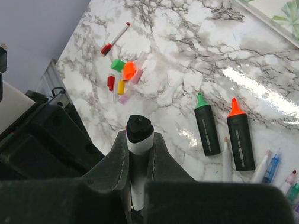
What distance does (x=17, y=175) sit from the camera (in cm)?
14.8

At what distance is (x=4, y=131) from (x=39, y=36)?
70.8cm

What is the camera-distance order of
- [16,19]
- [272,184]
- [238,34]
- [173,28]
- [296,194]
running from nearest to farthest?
[296,194] → [272,184] → [238,34] → [173,28] → [16,19]

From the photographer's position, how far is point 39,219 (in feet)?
0.10

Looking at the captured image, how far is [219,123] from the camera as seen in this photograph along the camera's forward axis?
0.34 meters

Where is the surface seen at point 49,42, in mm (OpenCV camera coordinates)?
(-343, -240, 793)

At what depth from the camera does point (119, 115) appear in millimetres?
504

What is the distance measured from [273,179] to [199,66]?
20.5cm

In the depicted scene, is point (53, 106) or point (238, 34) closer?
point (53, 106)

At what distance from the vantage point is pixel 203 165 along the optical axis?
0.34m

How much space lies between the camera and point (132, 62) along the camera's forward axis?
503mm

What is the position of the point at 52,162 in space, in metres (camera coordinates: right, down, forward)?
(-0.066, 0.034, 0.160)

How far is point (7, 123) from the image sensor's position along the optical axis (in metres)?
0.17

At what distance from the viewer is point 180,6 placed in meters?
0.45

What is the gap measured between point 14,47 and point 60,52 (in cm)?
14.2

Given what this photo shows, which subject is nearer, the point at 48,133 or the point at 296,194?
the point at 48,133

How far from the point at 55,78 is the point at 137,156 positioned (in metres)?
0.76

